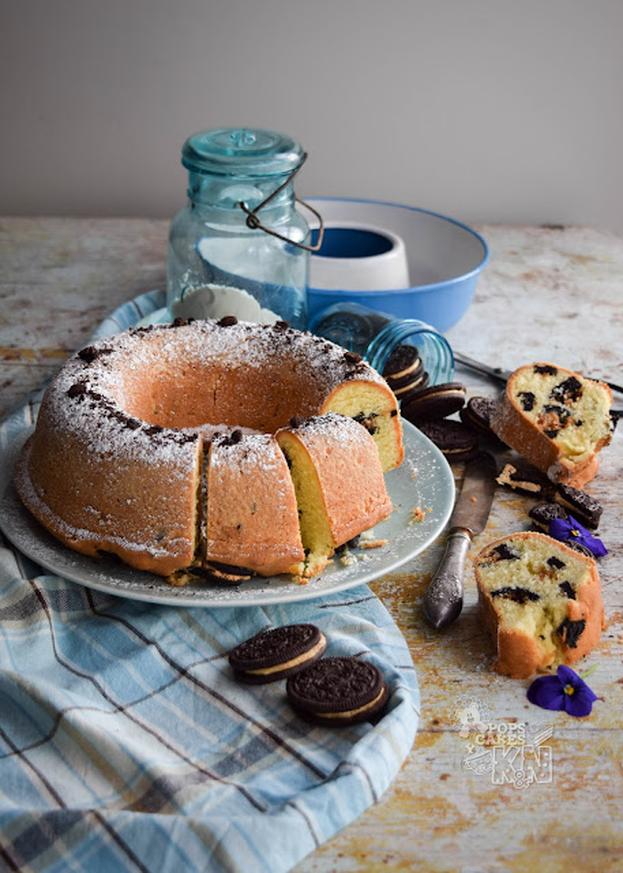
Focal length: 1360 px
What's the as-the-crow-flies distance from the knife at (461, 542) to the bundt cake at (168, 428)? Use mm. around 172mm
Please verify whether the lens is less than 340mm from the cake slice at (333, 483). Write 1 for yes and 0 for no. 0
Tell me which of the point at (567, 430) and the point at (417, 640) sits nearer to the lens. the point at (417, 640)
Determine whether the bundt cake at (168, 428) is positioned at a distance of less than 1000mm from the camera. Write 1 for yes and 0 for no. 1
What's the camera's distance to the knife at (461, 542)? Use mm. around 746mm
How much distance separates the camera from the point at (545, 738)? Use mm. around 635mm
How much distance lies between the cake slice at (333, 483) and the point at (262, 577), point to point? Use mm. around 61mm
